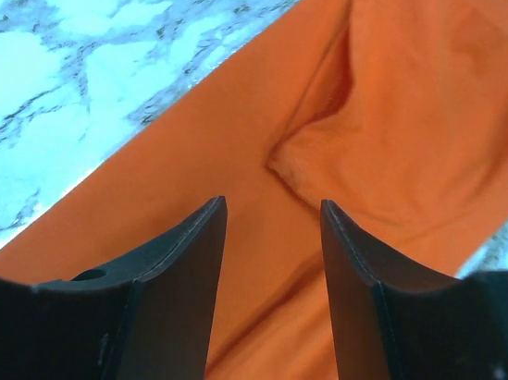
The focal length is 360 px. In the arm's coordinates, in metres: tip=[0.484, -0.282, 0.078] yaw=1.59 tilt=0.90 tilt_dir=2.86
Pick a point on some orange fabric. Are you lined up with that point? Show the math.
Orange fabric: at (410, 97)
Spot straight below the gripper: (242, 194)
Offset right in the picture ~ 0.108 m
Offset up in the picture ~ 0.056 m
Picture right, in the arm's axes = (cos(yaw), sin(yaw)) = (cos(1.59), sin(1.59)) = (-0.019, 1.000)
Picture up, in the arm's axes = (-sin(yaw), cos(yaw)) = (-1.000, -0.019)
Move = offset right * picture right + offset up * picture up = 0.108 * (-0.019, 1.000) + 0.056 * (-1.000, -0.019) = (-0.058, 0.107) m
Goal = tip + move = (0.484, -0.282) + (-0.058, 0.107) = (0.426, -0.175) m
Distance to move = sqrt((-0.058)**2 + 0.107**2) = 0.122 m
Lined up (within 0.02 m)? 0.122 >= 0.02, so no
